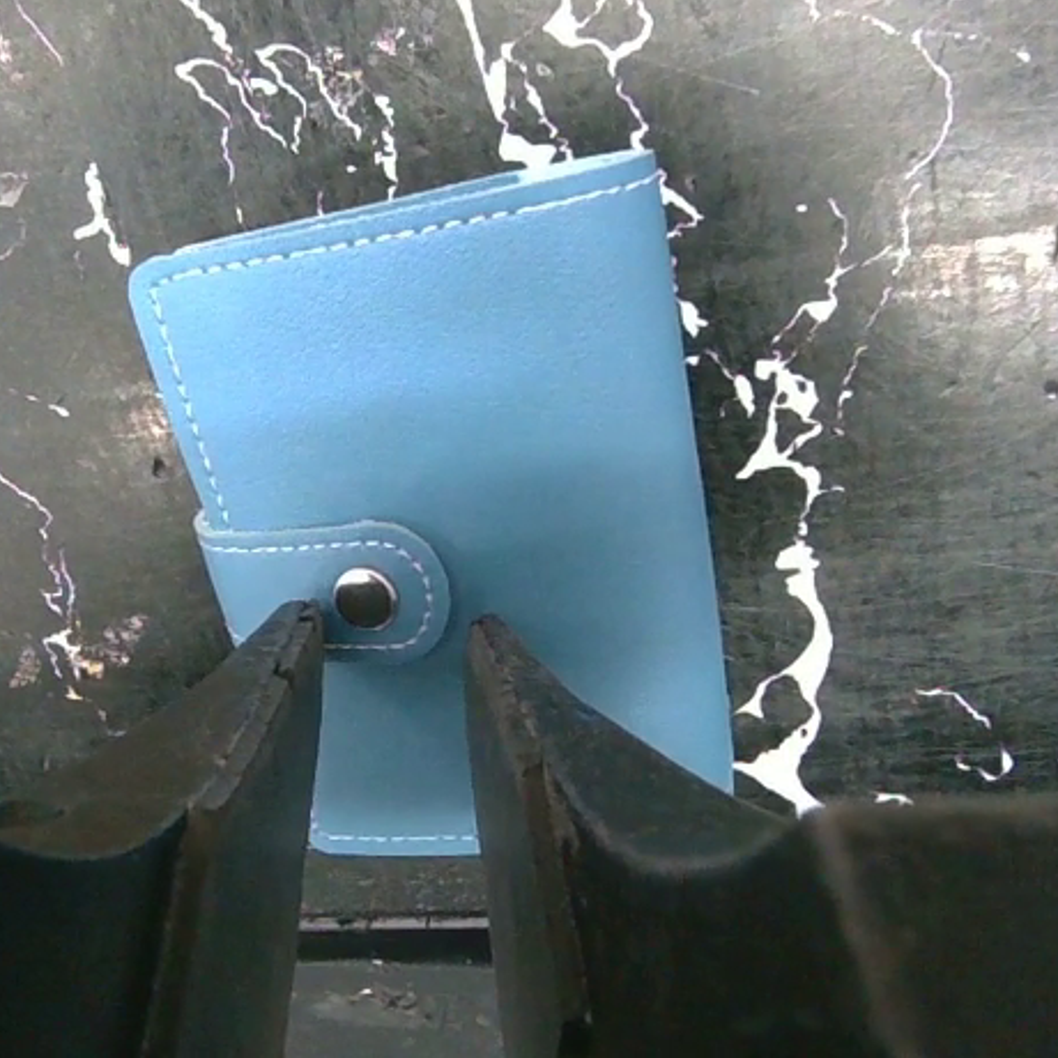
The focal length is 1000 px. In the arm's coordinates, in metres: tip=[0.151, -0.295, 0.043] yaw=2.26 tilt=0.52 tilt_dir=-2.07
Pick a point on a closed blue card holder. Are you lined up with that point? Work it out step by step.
Closed blue card holder: pixel (456, 371)
Spot straight below the gripper: (387, 633)
Gap right in the image ~ 0.010 m
Gap up in the image ~ 0.041 m
Image right, in the arm's axes = (cos(yaw), sin(yaw)) = (cos(2.26), sin(2.26)) = (-0.636, 0.772)
Image up, in the arm's axes = (-sin(yaw), cos(yaw)) = (-0.772, -0.636)
Move = gap right * image right + gap up * image up = 0.010 * (-0.636, 0.772) + 0.041 * (-0.772, -0.636) = (-0.038, -0.018) m
New position = tip + move = (0.151, -0.295) + (-0.038, -0.018) = (0.113, -0.313) m
Distance to move = sqrt((-0.038)**2 + (-0.018)**2) = 0.042 m
Lined up (within 0.02 m)? 0.042 >= 0.02, so no
